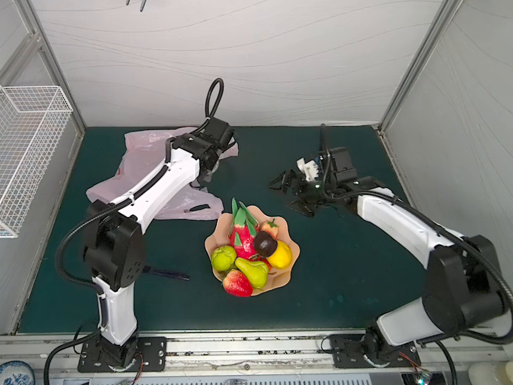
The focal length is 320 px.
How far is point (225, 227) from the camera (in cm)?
92.2
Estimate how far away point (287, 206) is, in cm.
88.4
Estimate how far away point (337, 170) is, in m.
0.702
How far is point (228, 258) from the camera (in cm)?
81.2
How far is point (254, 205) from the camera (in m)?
0.949
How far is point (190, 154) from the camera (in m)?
0.612
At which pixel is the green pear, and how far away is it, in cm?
(256, 272), 80.4 cm
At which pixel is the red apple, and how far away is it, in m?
(234, 281), 0.770 m
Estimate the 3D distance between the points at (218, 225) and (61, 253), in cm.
51.7
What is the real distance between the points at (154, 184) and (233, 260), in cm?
38.0
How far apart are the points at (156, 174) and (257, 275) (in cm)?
41.9
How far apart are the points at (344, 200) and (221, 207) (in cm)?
37.8
